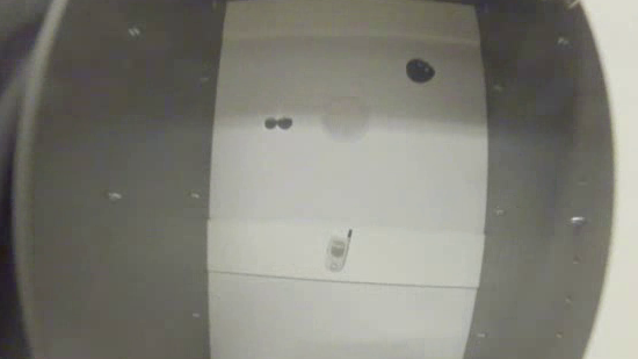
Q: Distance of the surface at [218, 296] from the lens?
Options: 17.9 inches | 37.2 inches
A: 17.9 inches
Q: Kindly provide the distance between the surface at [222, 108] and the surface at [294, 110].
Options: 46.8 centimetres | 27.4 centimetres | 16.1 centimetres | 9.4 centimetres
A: 9.4 centimetres
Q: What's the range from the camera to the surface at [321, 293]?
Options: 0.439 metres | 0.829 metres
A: 0.439 metres
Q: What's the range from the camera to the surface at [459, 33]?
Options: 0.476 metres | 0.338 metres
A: 0.476 metres
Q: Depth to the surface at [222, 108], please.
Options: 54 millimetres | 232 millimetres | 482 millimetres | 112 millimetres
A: 482 millimetres
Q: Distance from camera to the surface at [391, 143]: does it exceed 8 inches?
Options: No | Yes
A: Yes
